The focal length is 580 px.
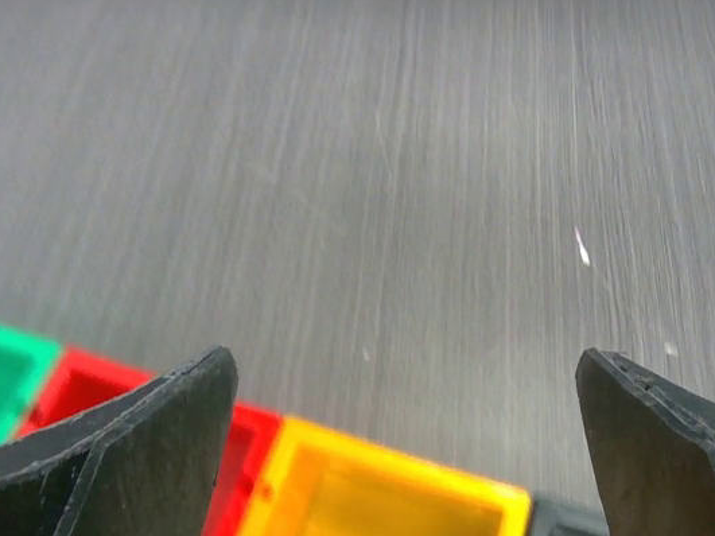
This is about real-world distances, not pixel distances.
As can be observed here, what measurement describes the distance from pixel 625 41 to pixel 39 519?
1.737 feet

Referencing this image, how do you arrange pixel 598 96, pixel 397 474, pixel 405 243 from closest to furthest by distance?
1. pixel 397 474
2. pixel 405 243
3. pixel 598 96

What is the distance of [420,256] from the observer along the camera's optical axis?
1.319 feet

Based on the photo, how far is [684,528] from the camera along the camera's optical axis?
8.5 centimetres

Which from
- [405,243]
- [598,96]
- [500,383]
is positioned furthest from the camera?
[598,96]

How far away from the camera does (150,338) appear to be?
39.7 centimetres

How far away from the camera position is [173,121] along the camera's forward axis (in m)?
0.482

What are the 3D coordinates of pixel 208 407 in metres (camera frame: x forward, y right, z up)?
(0.130, -0.032, -0.031)

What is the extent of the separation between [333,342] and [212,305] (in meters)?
0.088

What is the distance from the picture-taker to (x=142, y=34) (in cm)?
53.3

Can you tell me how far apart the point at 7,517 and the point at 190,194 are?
397 millimetres

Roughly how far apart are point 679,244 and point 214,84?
0.382 m

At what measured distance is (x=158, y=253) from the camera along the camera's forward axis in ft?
1.400

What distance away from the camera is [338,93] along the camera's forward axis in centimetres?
47.8

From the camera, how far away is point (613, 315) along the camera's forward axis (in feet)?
1.198

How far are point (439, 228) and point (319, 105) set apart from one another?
0.486 ft

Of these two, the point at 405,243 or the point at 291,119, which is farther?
the point at 291,119

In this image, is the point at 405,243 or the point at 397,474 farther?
the point at 405,243

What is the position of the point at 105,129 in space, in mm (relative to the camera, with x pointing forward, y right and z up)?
(486, -196, 108)

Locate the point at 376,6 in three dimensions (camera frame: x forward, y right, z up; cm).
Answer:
(52.1, 1.8, 23.1)

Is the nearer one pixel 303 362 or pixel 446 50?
pixel 303 362

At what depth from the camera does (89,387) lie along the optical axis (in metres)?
0.309

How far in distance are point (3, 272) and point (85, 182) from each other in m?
0.085
